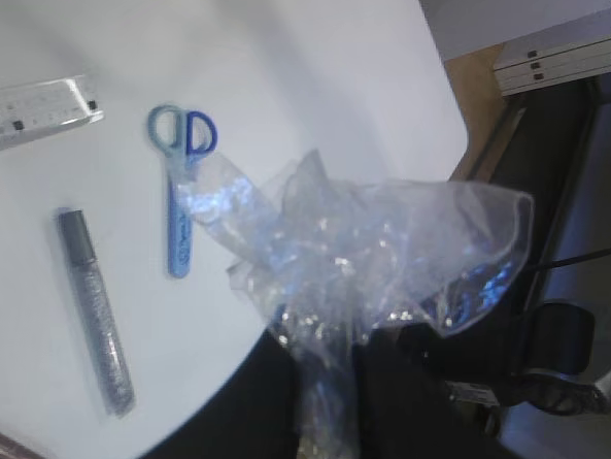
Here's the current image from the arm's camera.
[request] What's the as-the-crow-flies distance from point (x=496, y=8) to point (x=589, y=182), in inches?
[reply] About 74.9in
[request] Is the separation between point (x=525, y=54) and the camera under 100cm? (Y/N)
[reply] N
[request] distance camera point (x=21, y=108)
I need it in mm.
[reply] About 292mm
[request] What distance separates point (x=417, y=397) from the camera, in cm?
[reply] About 8.1cm
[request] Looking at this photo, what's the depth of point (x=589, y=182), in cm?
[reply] About 258.4cm
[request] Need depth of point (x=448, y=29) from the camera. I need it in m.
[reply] About 1.105m
